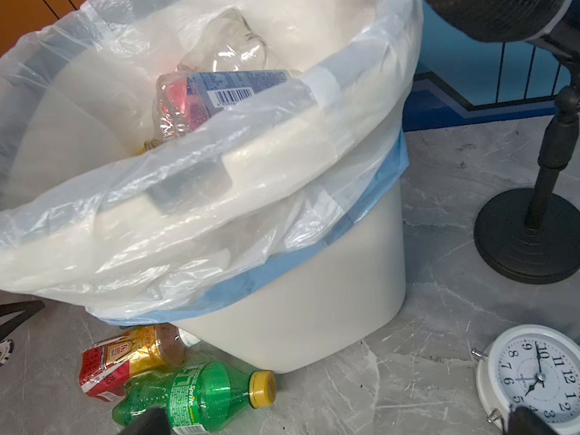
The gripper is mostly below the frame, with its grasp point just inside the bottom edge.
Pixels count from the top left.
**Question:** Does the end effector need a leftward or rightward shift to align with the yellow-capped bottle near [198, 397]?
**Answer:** Left.

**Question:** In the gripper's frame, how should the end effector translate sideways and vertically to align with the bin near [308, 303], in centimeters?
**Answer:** 2 centimeters to the left and 8 centimeters down.

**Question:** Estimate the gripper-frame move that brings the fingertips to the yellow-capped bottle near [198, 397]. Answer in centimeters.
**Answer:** 13 centimeters to the left, 19 centimeters down and 16 centimeters forward.

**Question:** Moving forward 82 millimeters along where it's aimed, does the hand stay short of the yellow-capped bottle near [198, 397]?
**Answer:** Yes.

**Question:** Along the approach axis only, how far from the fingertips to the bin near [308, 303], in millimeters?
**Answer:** 149 millimeters.

